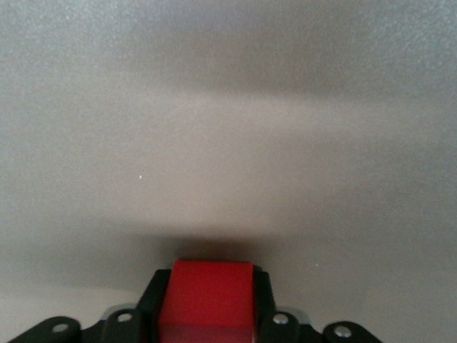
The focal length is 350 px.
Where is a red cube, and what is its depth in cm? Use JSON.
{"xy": [208, 319], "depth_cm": 12.7}
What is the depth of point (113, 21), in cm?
11.7
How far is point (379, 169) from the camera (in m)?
0.133
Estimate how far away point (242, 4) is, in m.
0.112
